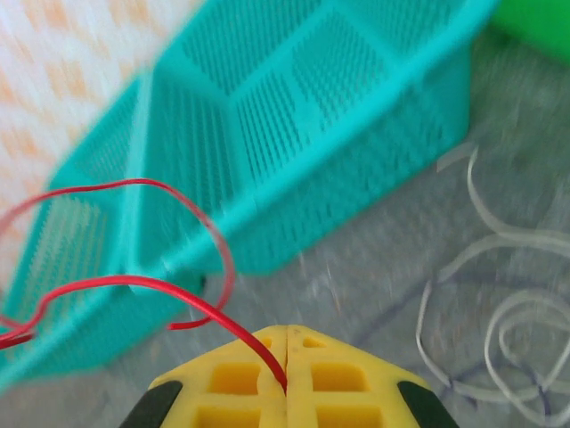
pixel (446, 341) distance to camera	0.188 meters
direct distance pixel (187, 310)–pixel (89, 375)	0.185 meters
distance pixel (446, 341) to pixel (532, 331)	0.040 meters
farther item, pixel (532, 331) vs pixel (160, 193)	pixel (160, 193)
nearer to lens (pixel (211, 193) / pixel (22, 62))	pixel (211, 193)
